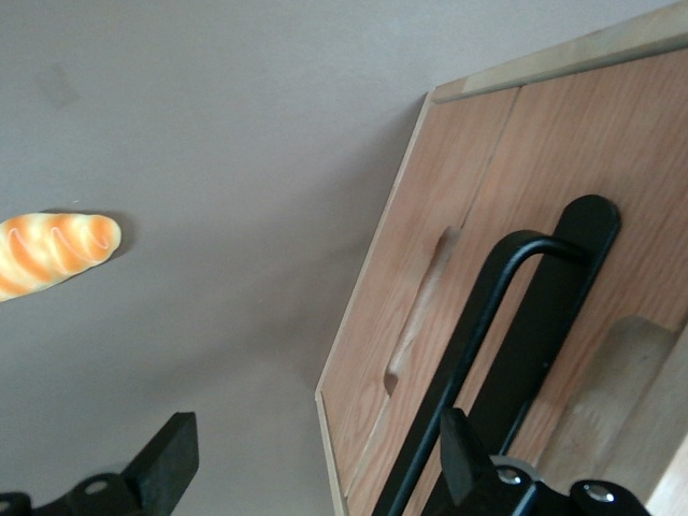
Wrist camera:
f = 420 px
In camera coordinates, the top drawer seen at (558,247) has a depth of 155 mm.
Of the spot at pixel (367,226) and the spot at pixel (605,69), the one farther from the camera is the spot at pixel (367,226).
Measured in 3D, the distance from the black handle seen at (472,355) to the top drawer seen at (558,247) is 51 mm.
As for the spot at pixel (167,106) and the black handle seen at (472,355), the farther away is the spot at pixel (167,106).
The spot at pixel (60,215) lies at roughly 344 mm from the camera.
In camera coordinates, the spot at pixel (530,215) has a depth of 193 mm.
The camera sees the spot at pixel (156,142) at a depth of 351 mm.
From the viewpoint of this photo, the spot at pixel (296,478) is 481 mm away.
